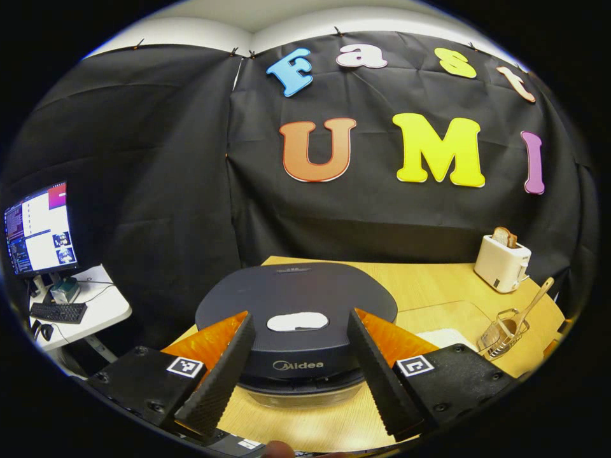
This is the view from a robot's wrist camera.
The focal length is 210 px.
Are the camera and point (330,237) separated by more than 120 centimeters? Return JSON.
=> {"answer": false}
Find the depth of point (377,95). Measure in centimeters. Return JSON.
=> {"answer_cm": 57}
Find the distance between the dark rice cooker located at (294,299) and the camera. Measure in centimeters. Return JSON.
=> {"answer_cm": 21}
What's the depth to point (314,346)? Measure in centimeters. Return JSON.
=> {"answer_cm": 13}
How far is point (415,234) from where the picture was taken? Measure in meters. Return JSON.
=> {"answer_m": 0.65}
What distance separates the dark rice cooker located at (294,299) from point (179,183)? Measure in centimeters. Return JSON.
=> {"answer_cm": 79}
